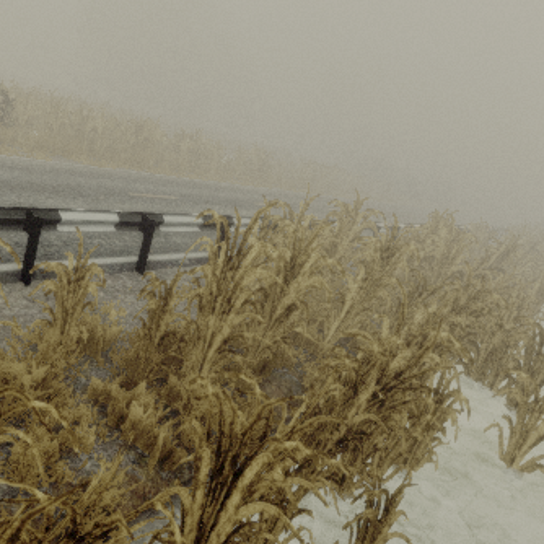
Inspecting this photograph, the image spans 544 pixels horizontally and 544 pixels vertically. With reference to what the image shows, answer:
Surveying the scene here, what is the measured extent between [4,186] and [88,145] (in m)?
9.91

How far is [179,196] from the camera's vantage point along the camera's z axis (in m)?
14.6

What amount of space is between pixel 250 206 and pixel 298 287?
1133cm

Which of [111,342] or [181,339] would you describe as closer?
[181,339]

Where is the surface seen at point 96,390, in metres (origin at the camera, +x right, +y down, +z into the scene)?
(-1.59, 1.05, 4.61)

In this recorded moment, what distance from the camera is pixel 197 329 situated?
5010mm

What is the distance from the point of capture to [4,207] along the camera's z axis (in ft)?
19.6

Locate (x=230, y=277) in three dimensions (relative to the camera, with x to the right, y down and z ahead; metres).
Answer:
(-0.40, 0.04, 4.80)

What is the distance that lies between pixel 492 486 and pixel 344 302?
2813 mm

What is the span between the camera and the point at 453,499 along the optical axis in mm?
6024

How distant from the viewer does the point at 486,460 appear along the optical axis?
23.5 feet

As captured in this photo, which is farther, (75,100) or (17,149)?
(75,100)

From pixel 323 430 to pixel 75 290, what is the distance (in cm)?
251

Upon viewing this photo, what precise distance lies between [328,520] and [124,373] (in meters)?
2.31

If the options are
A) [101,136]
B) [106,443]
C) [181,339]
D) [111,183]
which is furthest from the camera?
[101,136]

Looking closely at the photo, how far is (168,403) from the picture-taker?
4.93 meters

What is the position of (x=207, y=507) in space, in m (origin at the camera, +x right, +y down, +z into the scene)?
(-0.38, 1.33, 3.00)

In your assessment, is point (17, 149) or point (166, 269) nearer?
point (166, 269)

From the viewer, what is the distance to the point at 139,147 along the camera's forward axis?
20.5 meters

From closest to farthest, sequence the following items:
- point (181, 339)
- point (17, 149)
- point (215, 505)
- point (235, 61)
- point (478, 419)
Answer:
point (215, 505), point (181, 339), point (478, 419), point (17, 149), point (235, 61)
